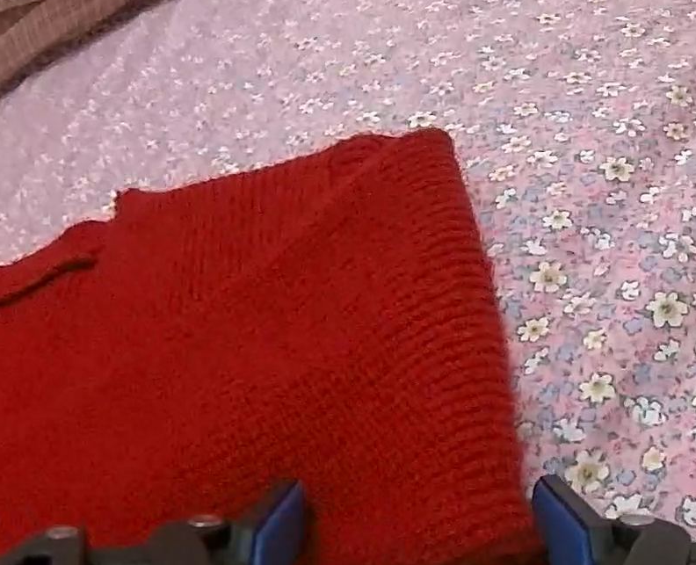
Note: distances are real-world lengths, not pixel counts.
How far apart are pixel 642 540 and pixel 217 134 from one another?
311 mm

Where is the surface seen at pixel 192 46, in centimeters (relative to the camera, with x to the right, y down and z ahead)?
(-11.7, -17.6, 45.4)

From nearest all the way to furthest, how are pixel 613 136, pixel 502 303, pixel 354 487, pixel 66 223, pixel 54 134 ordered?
pixel 354 487 < pixel 502 303 < pixel 613 136 < pixel 66 223 < pixel 54 134

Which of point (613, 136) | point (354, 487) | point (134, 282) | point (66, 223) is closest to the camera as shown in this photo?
point (354, 487)

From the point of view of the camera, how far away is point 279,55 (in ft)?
1.269

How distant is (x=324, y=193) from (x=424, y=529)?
14.0 cm

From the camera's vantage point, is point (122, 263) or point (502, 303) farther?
point (122, 263)

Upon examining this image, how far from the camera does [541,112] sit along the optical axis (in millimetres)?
254

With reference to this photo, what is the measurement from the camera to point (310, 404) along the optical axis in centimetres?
16.5

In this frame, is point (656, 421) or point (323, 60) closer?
point (656, 421)

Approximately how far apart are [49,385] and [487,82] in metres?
0.229

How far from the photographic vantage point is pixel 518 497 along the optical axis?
0.127 metres

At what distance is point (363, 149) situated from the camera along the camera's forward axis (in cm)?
24.7

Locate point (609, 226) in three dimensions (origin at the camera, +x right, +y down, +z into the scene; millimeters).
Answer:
(85, -20, 202)

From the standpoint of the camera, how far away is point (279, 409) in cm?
16.7

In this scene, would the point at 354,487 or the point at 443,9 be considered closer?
the point at 354,487

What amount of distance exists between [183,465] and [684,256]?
15.9 centimetres

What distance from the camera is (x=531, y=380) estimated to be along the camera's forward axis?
176mm

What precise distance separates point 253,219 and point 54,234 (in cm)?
16.1

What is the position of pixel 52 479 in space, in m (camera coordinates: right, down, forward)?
(-0.096, 0.061, 0.188)

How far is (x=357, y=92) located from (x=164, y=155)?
11.5 cm

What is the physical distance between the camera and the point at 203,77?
0.408 metres

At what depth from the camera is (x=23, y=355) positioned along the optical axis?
26.5 centimetres
